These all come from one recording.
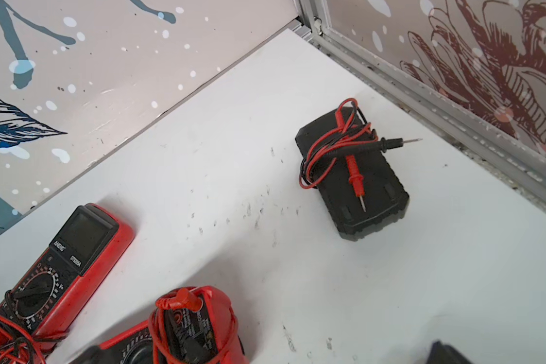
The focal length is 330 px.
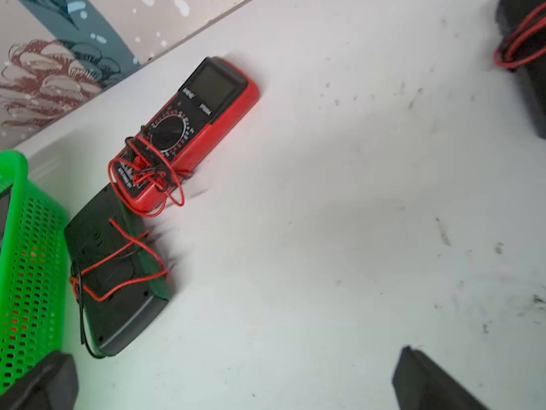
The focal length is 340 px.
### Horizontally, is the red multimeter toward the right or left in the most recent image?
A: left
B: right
A

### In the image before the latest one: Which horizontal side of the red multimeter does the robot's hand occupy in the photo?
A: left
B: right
B

